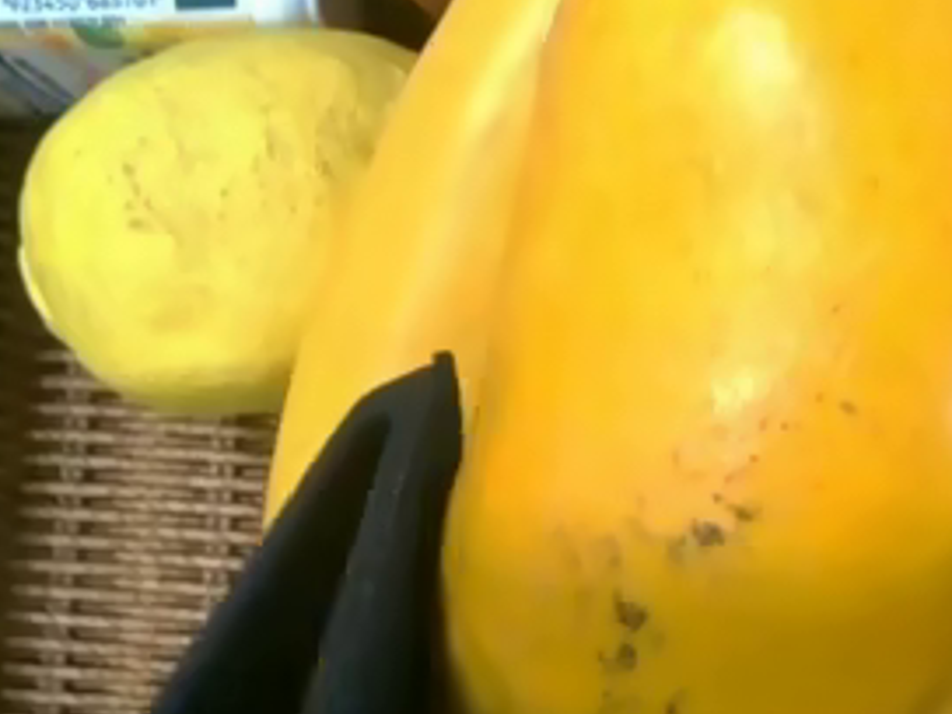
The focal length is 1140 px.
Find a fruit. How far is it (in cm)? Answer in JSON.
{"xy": [190, 173], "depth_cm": 16.9}
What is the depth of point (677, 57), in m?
0.087
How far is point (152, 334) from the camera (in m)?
0.173
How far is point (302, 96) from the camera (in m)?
0.172
